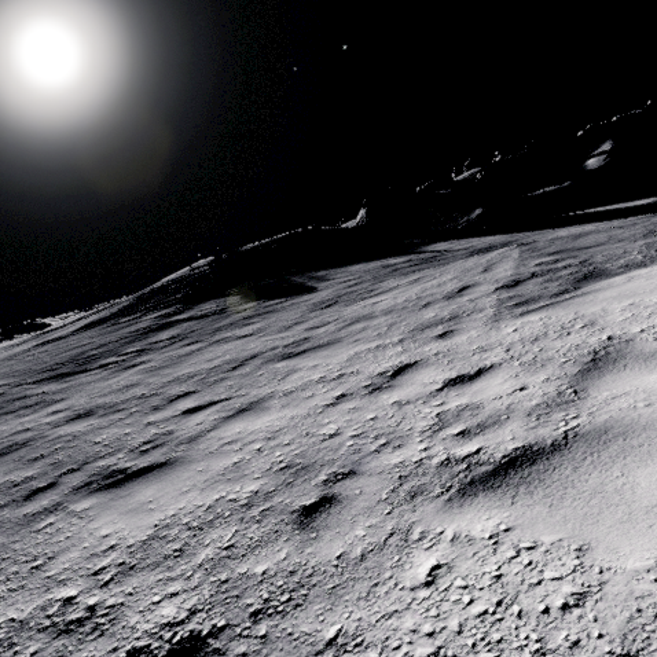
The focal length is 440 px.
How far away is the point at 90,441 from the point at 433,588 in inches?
238

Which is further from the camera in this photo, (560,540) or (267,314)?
(267,314)

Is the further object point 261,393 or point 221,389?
point 221,389

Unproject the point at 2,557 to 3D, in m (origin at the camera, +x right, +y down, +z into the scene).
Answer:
(-3.16, 2.21, 3.83)

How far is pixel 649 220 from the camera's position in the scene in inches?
418

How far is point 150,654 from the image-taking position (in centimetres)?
220

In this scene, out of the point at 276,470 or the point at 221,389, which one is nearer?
the point at 276,470

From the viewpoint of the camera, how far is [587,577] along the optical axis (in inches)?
72.5

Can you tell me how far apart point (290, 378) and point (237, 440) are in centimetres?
202

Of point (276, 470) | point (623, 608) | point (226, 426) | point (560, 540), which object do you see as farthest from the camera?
point (226, 426)

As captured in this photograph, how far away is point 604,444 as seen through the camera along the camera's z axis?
8.67 ft

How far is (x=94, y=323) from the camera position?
70.5ft

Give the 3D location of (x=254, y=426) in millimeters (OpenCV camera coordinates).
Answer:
(-904, 1205, 5193)

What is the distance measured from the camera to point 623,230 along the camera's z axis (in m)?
10.3

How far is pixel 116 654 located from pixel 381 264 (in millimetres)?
15816

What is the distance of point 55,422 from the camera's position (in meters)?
7.91

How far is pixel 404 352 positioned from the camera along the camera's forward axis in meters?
6.33

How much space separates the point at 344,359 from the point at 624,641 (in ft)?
18.1

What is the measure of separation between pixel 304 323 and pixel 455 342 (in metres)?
5.37

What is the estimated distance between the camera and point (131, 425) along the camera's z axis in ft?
21.9

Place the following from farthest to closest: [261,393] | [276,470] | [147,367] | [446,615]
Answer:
[147,367] → [261,393] → [276,470] → [446,615]

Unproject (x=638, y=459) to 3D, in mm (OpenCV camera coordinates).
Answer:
(1619, 703, 2407)

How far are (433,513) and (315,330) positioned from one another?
24.2ft
